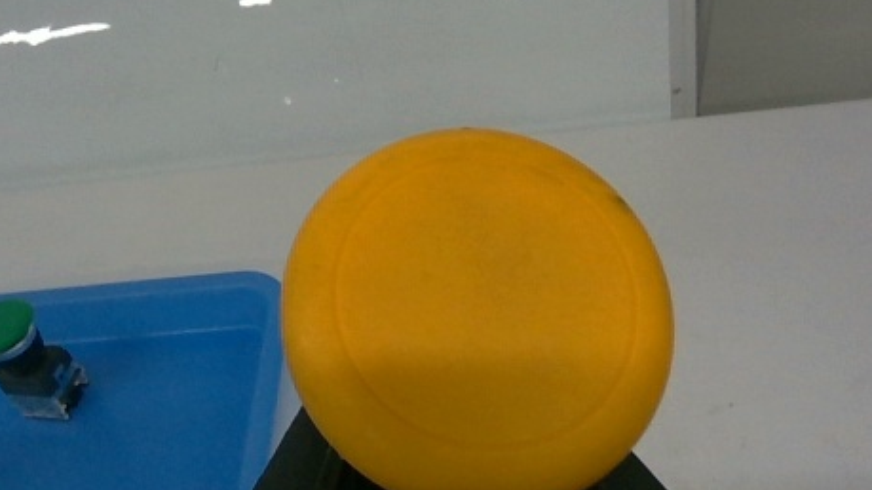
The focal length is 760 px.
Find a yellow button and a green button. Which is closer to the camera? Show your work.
Yellow button: pixel (479, 302), depth ≈ 7.0 cm
Green button: pixel (2, 325), depth ≈ 41.9 cm
Comparison: 7.0 < 41.9
Answer: yellow button
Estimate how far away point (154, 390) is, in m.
0.460
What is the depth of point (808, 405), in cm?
39.2
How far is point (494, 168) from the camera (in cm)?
7.5
